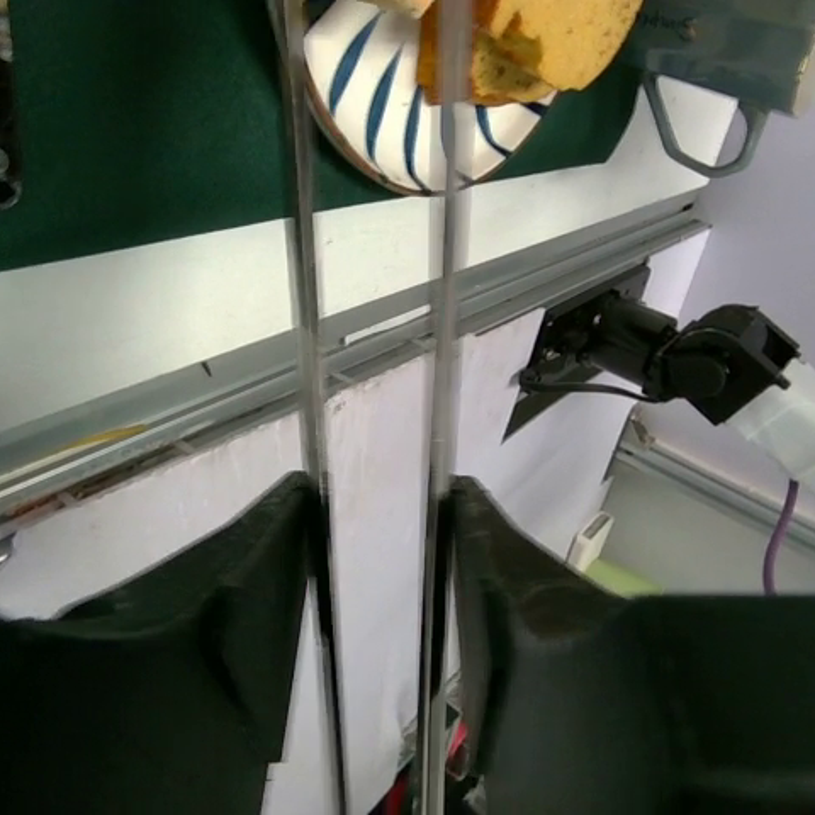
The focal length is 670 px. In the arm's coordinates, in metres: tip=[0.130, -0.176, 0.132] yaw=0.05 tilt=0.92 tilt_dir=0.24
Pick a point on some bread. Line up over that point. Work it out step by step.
Bread: pixel (566, 41)
Where the gripper would land: (84, 309)
Error right in the picture ~ 0.166 m
Error up in the picture ~ 0.054 m
Picture right, in the arm's axes = (cos(yaw), sin(yaw)) = (cos(0.05), sin(0.05)) = (0.999, 0.050)
Picture up, in the arm's axes = (-sin(yaw), cos(yaw)) = (-0.050, 0.999)
Move = error right * picture right + error up * picture up = 0.166 * (0.999, 0.050) + 0.054 * (-0.050, 0.999) = (0.163, 0.062) m
Goal = tip + move = (0.130, -0.176) + (0.163, 0.062) = (0.293, -0.114) m
Distance to move = sqrt(0.163**2 + 0.062**2) = 0.174 m
Lined up before the move (within 0.02 m)? 0.174 >= 0.02, so no
